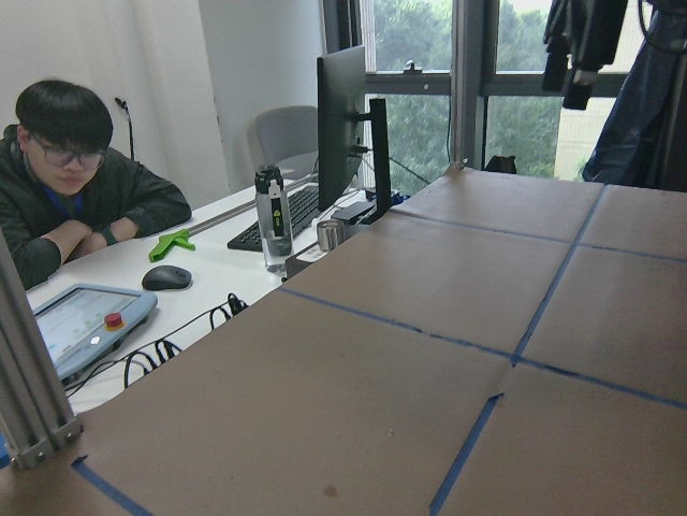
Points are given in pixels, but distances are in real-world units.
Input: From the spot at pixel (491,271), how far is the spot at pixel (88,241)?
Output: Approximately 39.1 inches.
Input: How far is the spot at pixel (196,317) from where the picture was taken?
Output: Approximately 37.2 inches.
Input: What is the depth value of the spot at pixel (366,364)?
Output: Approximately 25.3 inches.
